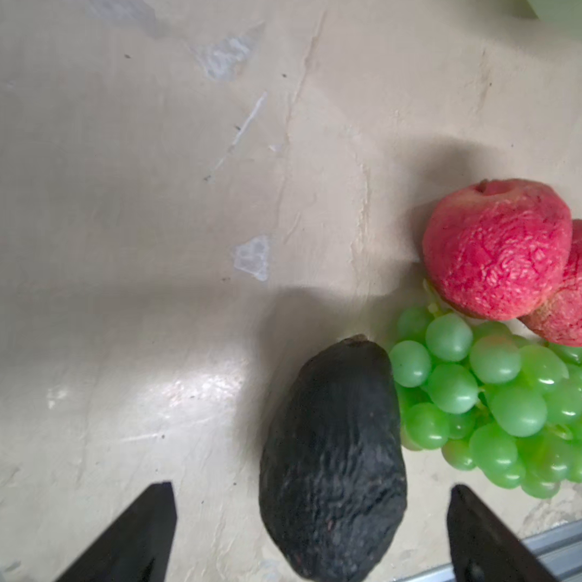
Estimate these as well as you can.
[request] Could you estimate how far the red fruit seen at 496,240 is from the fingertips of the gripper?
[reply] about 0.108 m
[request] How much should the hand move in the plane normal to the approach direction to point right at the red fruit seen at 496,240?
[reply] right by 0.072 m and up by 0.045 m
